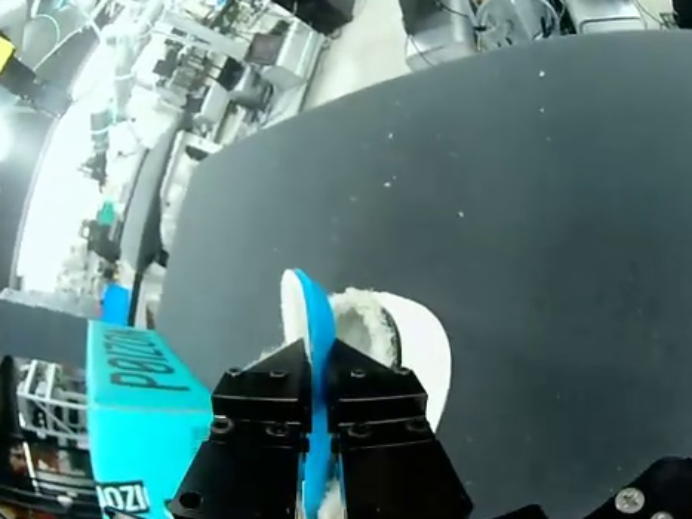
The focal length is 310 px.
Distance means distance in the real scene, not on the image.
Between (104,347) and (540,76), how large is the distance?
0.59 meters

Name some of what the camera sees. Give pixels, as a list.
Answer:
- insole (308,328)
- fuzzy white shoe (390,328)

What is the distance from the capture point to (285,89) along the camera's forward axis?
1.83 m

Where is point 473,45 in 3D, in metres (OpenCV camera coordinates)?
(0.402, -0.625, 0.721)

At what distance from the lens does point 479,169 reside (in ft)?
0.57

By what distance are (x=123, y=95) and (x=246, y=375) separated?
1517 mm

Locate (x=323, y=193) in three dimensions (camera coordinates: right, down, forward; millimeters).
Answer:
(-19, -58, 272)

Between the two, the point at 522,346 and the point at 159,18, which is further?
the point at 159,18

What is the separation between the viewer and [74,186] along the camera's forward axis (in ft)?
11.46

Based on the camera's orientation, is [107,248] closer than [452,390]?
No

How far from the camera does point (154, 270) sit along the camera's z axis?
116.4 centimetres

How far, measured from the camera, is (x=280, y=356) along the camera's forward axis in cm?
10.2

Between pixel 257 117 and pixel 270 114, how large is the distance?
0.20m

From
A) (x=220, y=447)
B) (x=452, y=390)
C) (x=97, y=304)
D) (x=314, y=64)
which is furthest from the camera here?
(x=314, y=64)

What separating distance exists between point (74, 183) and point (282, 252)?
5.42 m

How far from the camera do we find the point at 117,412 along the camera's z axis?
0.739 feet

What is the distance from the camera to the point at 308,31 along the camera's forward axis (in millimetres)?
1671

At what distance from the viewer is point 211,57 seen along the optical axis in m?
2.96
